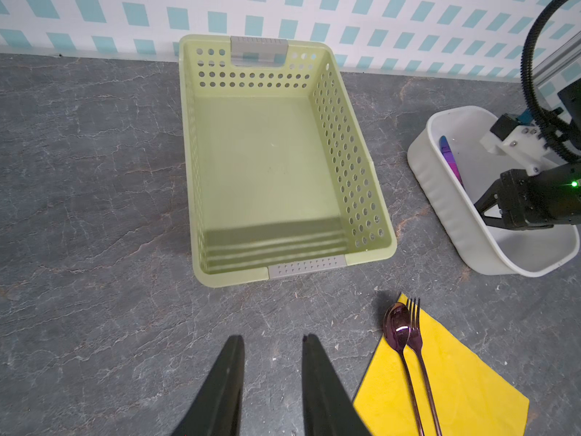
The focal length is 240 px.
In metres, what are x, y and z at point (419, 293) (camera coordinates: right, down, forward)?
(0.177, 0.097, 0.355)

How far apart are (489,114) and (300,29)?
0.34 metres

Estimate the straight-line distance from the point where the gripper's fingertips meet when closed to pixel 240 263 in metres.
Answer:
0.21

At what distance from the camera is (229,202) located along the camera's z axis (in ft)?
1.05

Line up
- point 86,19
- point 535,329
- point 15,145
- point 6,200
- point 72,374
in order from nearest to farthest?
point 72,374 → point 6,200 → point 15,145 → point 86,19 → point 535,329

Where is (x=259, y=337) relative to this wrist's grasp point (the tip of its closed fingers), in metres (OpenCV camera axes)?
(-0.029, 0.080, 0.185)

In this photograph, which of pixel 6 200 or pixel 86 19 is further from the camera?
pixel 86 19

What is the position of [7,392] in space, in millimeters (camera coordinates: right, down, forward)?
(-260, 149, 209)

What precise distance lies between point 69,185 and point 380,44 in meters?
0.57

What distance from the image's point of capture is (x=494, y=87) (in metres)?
0.58

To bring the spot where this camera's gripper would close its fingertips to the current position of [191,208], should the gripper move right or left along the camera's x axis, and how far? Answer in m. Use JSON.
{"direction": "left", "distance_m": 0.086}

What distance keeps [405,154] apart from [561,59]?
0.52 meters

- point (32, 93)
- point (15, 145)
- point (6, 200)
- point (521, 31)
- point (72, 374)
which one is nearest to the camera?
point (72, 374)

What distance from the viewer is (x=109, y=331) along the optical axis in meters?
0.24

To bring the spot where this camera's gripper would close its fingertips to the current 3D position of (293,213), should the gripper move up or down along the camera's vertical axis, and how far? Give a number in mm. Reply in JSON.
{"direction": "up", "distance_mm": 55}

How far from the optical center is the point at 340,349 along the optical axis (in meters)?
0.30

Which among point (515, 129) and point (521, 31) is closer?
point (515, 129)

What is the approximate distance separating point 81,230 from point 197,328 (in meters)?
0.17

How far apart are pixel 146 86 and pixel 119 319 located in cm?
30.9

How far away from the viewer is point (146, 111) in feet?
1.10

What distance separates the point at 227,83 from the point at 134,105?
0.14 m

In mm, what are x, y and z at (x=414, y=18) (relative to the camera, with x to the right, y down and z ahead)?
(227, -343, 456)

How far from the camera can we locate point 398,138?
1.465 ft

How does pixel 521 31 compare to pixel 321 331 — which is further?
pixel 521 31

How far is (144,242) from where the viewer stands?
280mm

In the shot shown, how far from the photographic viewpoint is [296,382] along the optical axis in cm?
27.6

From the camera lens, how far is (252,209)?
32.6cm
